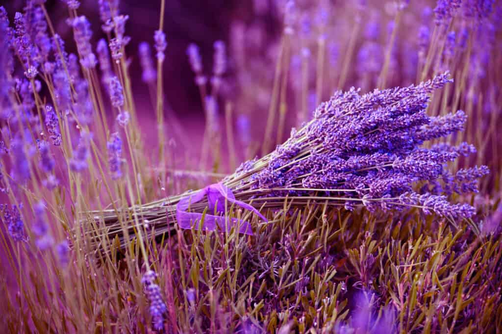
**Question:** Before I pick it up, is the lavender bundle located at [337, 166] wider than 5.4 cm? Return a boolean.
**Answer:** True

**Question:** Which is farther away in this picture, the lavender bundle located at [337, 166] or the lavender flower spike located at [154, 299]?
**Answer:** The lavender bundle

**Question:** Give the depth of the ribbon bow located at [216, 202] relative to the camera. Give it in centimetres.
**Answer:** Around 55.6 cm

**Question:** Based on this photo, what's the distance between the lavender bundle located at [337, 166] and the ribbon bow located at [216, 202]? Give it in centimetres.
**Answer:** Around 12.5 cm

